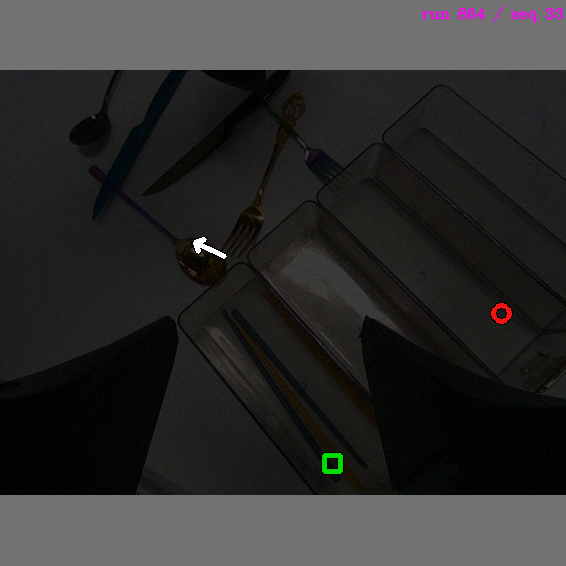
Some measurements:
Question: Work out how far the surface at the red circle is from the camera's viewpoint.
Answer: The distance between the camera and the surface at the red circle comes out to 31.8 cm.

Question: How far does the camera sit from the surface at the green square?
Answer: The distance between the camera and the surface at the green square comes out to 31.2 cm.

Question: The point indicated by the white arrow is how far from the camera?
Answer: From the viewpoint of this photo, the point indicated by the white arrow is 34.9 cm away.

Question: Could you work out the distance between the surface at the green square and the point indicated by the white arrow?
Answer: Between the surface at the green square and the point indicated by the white arrow, the distance is 24.8 cm.

